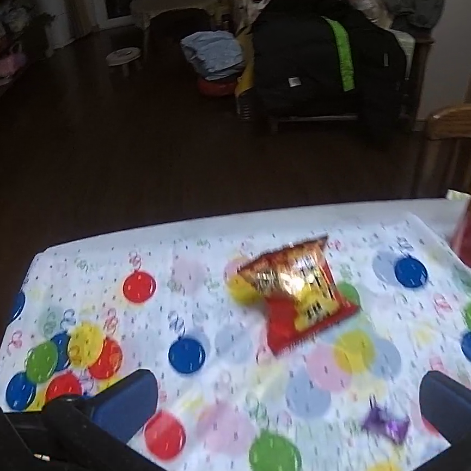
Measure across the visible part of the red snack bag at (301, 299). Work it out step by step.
True size: about 9.3 cm
Opposite edges: (278, 250), (317, 333)
Apparent size = sqrt((317 - 278)^2 + (333 - 250)^2) = 92 px
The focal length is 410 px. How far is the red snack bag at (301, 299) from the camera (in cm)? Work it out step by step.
Depth = focal length * true size / apparent size = 410 * 9.3 / 92 = 41.4 cm
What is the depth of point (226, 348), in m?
0.407
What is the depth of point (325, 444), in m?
0.346
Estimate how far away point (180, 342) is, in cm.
40.8
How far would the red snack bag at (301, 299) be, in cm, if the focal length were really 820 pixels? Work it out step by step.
Depth = focal length * true size / apparent size = 820 * 9.3 / 92 = 82.9 cm
